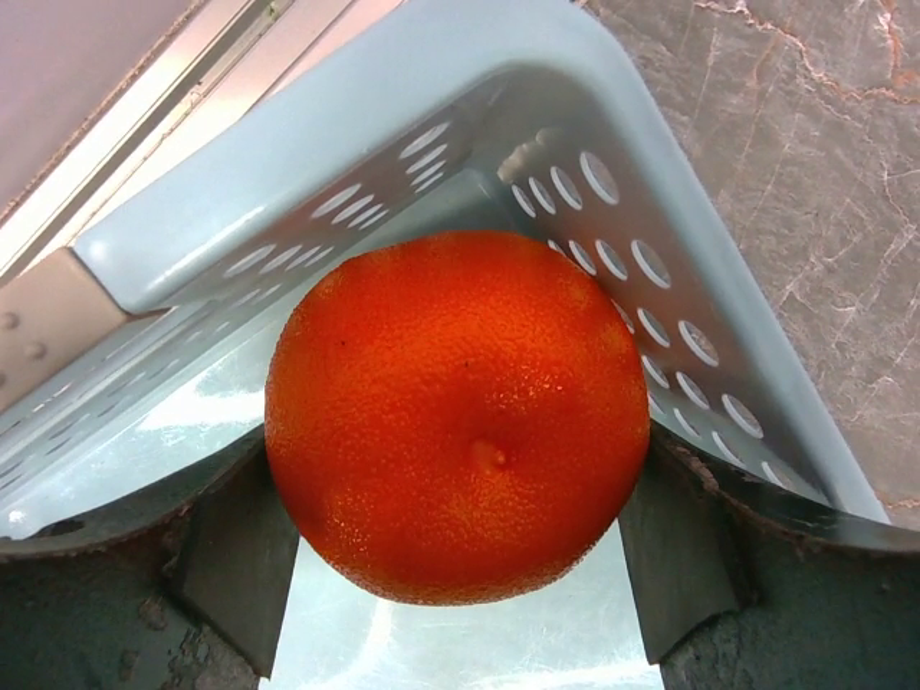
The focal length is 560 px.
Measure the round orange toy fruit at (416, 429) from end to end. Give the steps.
Physical size ≈ 7.1 cm
Opposite edges: (270, 466), (641, 373)
Apparent size = √((641 − 270)² + (466 − 373)²) = 382 px
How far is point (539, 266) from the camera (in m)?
0.102
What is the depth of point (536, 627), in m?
0.171
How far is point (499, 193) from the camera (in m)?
0.141
